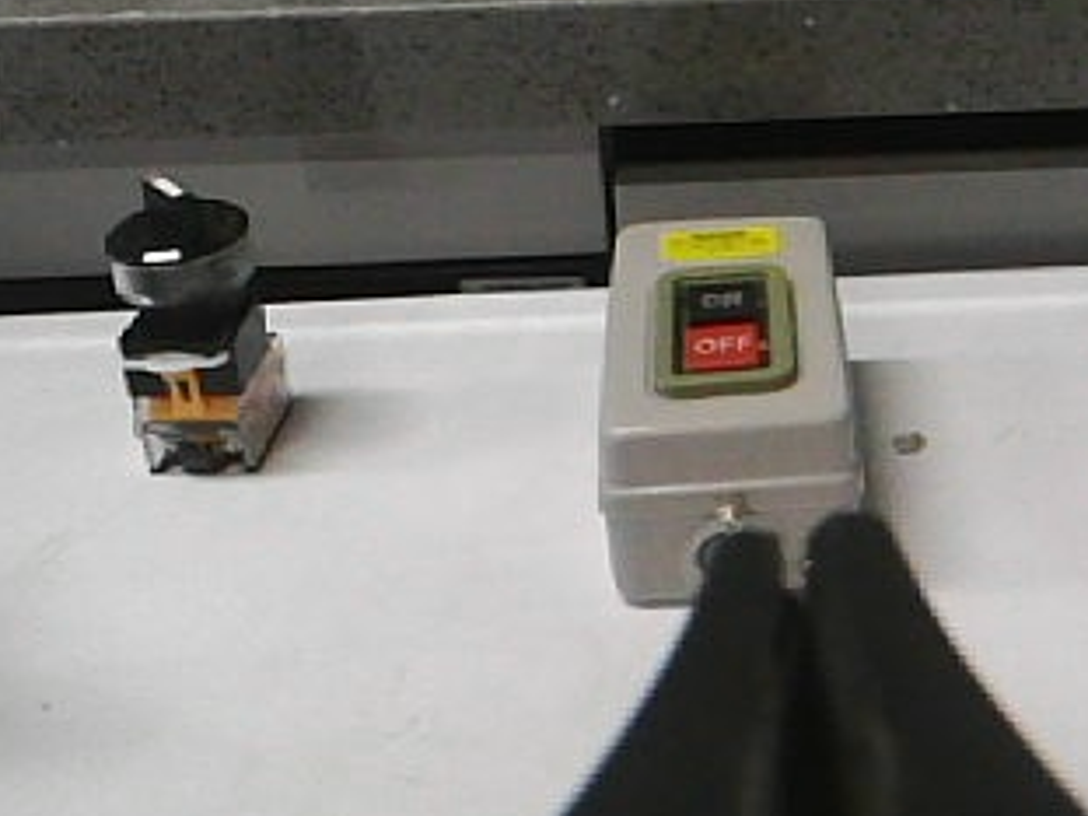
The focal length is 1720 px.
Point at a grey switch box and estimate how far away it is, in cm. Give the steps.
Pixel: (732, 432)
Opposite edges: (603, 415), (852, 406)
Size in pixels = sqrt((852 - 603)**2 + (415 - 406)**2) = 249 px
Physical size ~ 5.5 cm
Depth = focal length * physical size / size in pixels = 1720 * 5.5 / 249 = 38.0 cm
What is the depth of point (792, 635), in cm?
9.5
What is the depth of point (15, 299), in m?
0.535
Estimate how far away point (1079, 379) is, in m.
0.480
